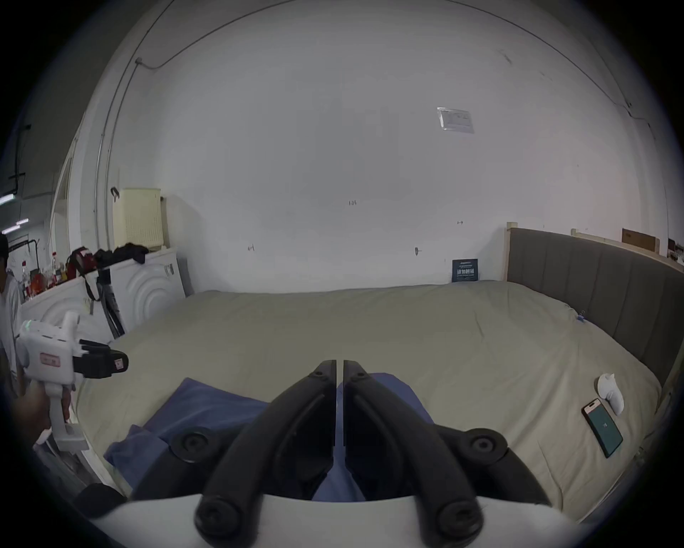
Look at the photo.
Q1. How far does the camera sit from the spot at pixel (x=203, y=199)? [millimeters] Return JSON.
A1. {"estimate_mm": 1121}

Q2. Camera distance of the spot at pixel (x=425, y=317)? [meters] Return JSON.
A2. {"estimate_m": 0.685}

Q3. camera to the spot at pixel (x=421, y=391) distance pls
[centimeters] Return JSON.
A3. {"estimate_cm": 36.4}

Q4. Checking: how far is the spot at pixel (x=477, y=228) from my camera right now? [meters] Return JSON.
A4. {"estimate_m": 1.002}

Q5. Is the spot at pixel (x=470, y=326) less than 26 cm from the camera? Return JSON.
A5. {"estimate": false}

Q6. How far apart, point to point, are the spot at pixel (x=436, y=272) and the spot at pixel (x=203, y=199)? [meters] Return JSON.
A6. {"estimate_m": 1.580}

